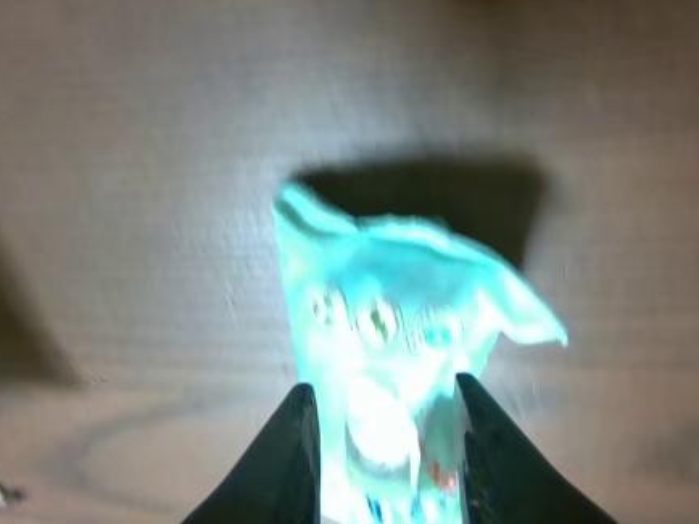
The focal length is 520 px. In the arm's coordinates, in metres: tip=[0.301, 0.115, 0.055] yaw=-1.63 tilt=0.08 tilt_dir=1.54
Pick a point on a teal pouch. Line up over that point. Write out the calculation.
Teal pouch: at (405, 295)
Going straight down, the gripper lands at: (382, 318)
Offset right in the image ≈ 0.006 m
Offset up in the image ≈ 0.005 m
Image right, in the arm's axes = (cos(yaw), sin(yaw)) = (cos(-1.63), sin(-1.63)) = (-0.059, -0.998)
Image up, in the arm's axes = (-sin(yaw), cos(yaw)) = (0.998, -0.059)
Move = offset right * image right + offset up * image up = 0.006 * (-0.059, -0.998) + 0.005 * (0.998, -0.059) = (0.005, -0.006) m
New position = tip + move = (0.301, 0.115) + (0.005, -0.006) = (0.306, 0.109) m
Distance to move = sqrt(0.005^2 + (-0.006)^2) = 0.008 m
Lined up to begin with (within 0.02 m)? 0.008 < 0.02, so yes
